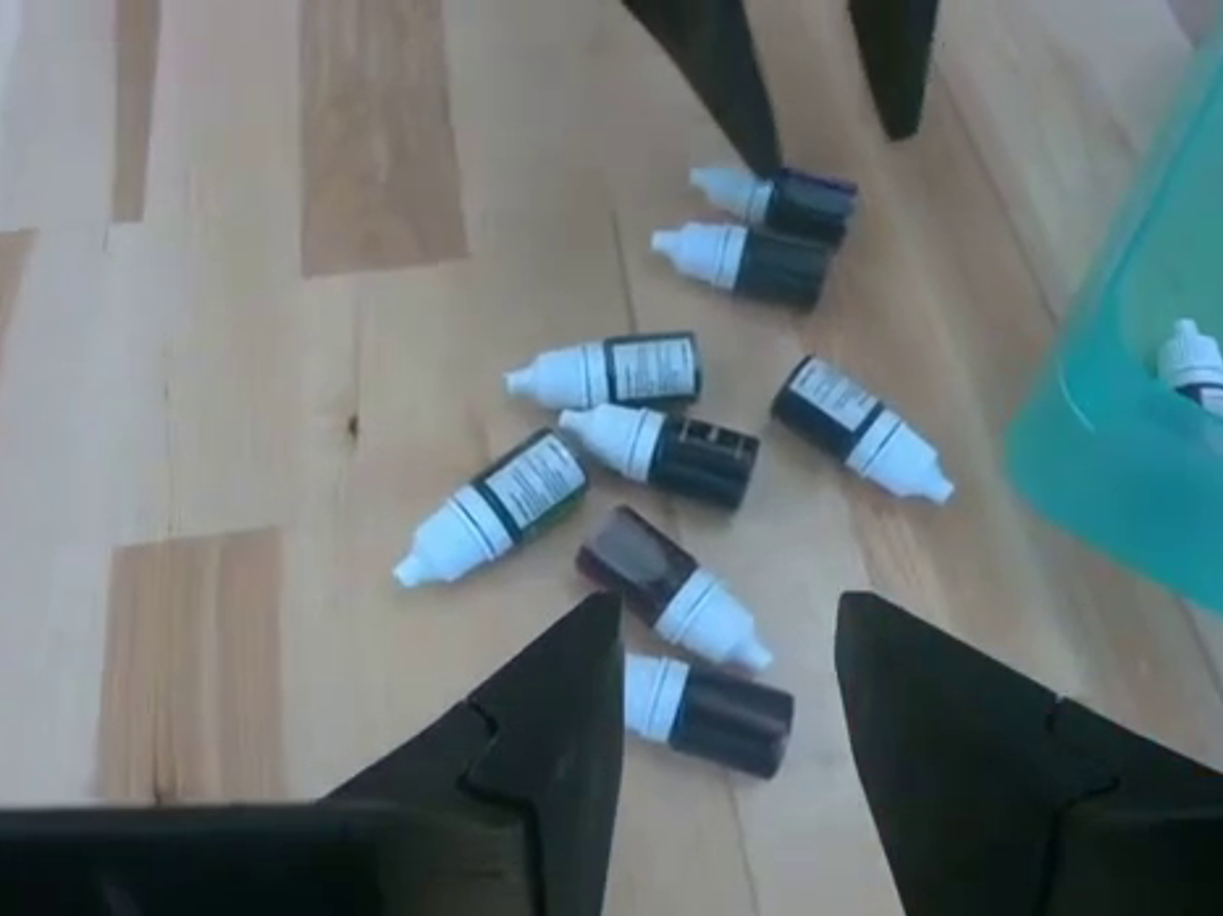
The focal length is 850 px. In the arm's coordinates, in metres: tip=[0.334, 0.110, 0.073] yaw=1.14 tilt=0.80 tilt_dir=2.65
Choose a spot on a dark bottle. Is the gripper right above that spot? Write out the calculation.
Dark bottle: at (707, 709)
Going straight down, the gripper lands at: (677, 716)
Offset right in the picture: about 0.006 m
Offset up in the picture: about 0.001 m
Picture right, in the arm's axes = (cos(yaw), sin(yaw)) = (cos(1.14), sin(1.14)) = (0.418, 0.909)
Picture up, in the arm's axes = (-sin(yaw), cos(yaw)) = (-0.909, 0.418)
Move = offset right * picture right + offset up * picture up = 0.006 * (0.418, 0.909) + 0.001 * (-0.909, 0.418) = (0.002, 0.006) m
New position = tip + move = (0.334, 0.110) + (0.002, 0.006) = (0.336, 0.116) m
Distance to move = sqrt(0.002^2 + 0.006^2) = 0.006 m
Lined up (within 0.02 m)? 0.006 < 0.02, so yes
